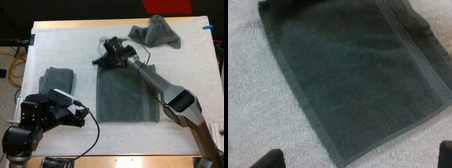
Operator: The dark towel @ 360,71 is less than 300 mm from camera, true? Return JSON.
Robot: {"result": false}
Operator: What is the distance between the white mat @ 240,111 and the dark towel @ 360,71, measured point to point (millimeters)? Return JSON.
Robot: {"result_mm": 180}
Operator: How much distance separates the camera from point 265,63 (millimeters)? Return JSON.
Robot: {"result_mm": 360}
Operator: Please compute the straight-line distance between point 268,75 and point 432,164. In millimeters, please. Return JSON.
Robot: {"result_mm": 262}
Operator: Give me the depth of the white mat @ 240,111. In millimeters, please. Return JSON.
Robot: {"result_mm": 328}
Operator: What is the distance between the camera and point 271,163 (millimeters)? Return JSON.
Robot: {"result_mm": 85}
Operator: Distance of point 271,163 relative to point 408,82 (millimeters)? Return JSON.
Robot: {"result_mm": 329}
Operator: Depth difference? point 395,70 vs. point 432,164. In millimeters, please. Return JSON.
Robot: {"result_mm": 52}
